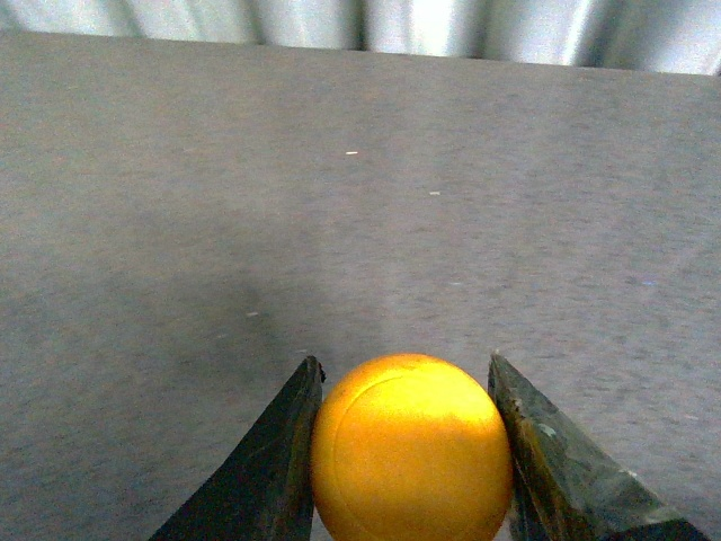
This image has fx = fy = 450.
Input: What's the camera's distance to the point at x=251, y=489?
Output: approx. 6.2 centimetres
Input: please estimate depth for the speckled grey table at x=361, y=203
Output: approx. 34.4 centimetres
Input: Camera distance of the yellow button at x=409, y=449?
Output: approx. 7.6 centimetres
